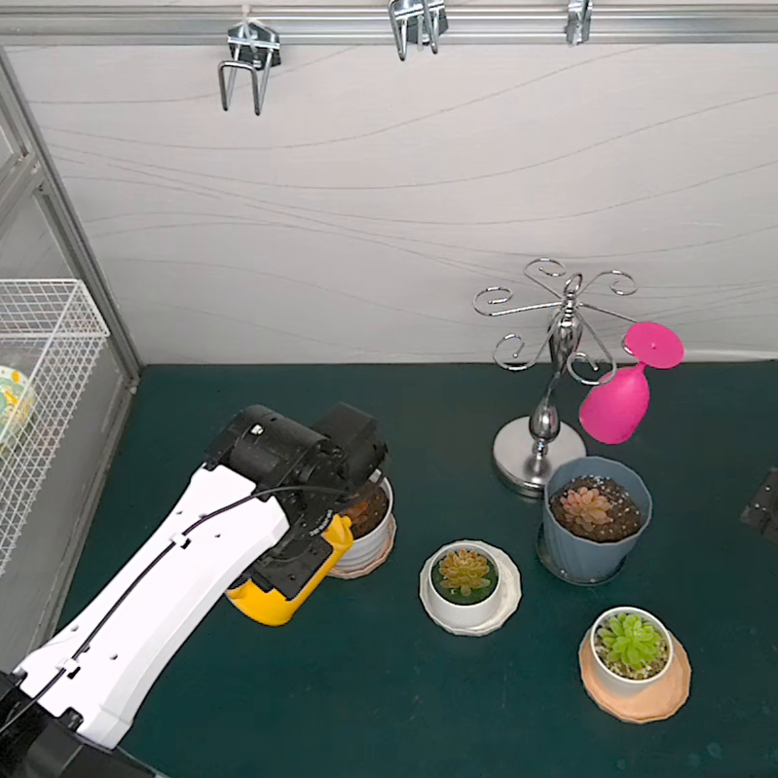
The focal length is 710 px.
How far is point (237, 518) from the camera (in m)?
0.47
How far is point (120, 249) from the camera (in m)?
1.10
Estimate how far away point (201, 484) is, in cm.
49.4
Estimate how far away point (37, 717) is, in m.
0.47
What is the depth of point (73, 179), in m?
1.00
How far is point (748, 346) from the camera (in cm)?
127.7
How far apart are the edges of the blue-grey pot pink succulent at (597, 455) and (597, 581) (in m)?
0.17
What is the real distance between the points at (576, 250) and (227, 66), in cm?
62.2
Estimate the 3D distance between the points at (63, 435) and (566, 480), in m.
0.61
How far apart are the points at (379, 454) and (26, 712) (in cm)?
31.6
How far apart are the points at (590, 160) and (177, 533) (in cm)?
77.4
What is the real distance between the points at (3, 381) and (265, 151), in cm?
46.8
